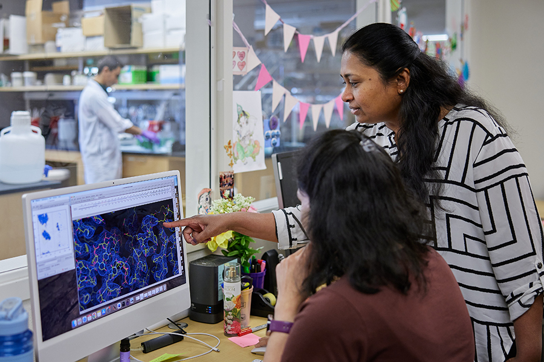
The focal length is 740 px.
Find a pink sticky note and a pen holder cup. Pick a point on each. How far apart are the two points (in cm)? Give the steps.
Pink sticky note: at (245, 339), depth ≈ 235.2 cm
Pen holder cup: at (245, 307), depth ≈ 245.0 cm
Offset across the image ≈ 8.7 cm
Depth offset = 245.0 - 235.2 = 9.8 cm
Total distance = √(offset across the image² + depth offset²) = √(8.7² + 9.8²) = 13.1 cm
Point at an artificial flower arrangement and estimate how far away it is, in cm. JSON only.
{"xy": [234, 237], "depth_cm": 256.7}
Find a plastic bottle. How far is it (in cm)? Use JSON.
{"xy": [231, 299], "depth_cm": 239.2}
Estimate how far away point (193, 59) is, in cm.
277.2
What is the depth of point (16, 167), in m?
3.50
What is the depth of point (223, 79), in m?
2.77
